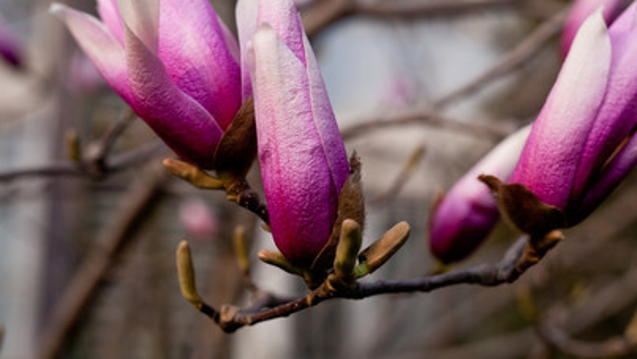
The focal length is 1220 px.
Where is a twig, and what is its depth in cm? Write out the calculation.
Pixel: (399, 287)
Edges: (206, 315), (560, 236)
Size in the image = sqrt((560 - 206)^2 + (315 - 236)^2) = 363 px
Physical size ≈ 9.5 cm
Distance = focal length * physical size / size in the image = 1220 * 9.5 / 363 = 31.9 cm
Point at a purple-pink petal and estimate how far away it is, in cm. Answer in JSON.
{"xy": [177, 7], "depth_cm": 30.6}
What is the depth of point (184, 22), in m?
0.305
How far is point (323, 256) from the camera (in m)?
0.294
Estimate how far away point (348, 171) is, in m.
0.295
